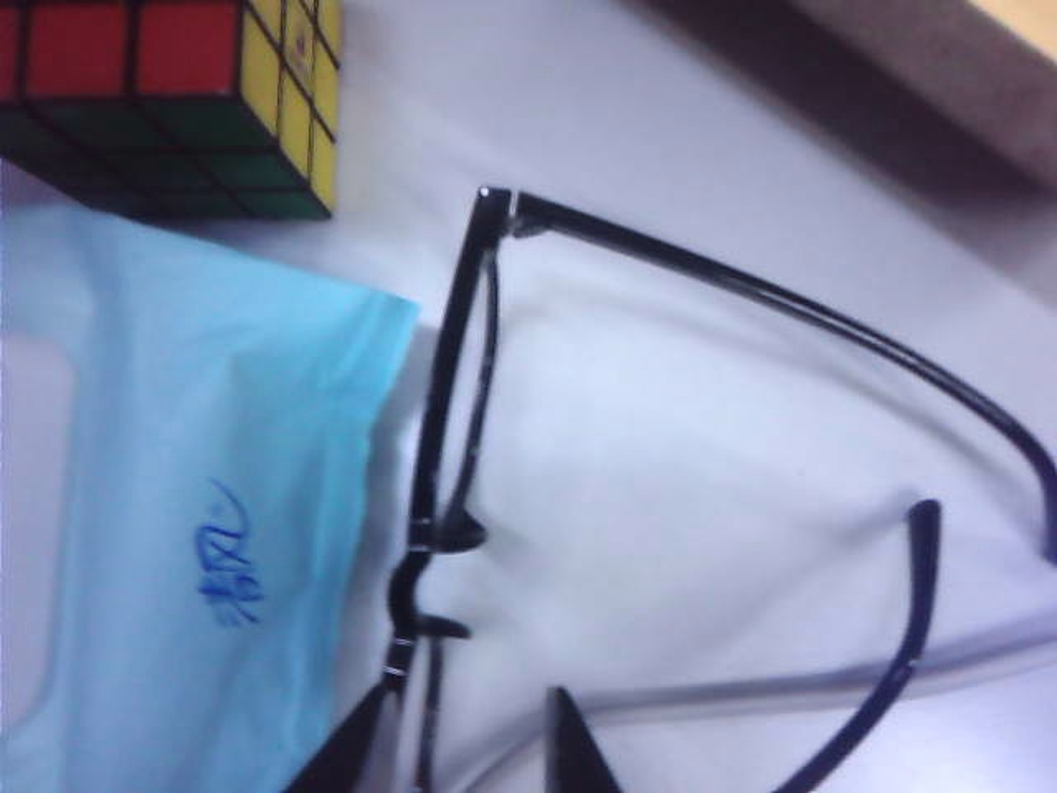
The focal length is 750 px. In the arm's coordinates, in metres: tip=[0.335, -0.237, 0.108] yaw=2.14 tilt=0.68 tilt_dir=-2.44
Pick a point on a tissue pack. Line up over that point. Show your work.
Tissue pack: at (182, 529)
Going straight down, the gripper lands at: (534, 622)
Gap right in the picture ~ -0.059 m
Gap up in the picture ~ 0.020 m
Picture right, in the arm's axes = (cos(yaw), sin(yaw)) = (cos(2.14), sin(2.14)) = (-0.539, 0.842)
Picture up, in the arm's axes = (-sin(yaw), cos(yaw)) = (-0.842, -0.539)
Move = gap right * picture right + gap up * picture up = -0.059 * (-0.539, 0.842) + 0.020 * (-0.842, -0.539) = (0.015, -0.060) m
Target = tip + move = (0.335, -0.237) + (0.015, -0.060) = (0.350, -0.297) m
Distance to move = sqrt(0.015**2 + (-0.060)**2) = 0.062 m
Lined up to begin with (within 0.02 m)? 0.062 >= 0.02, so no
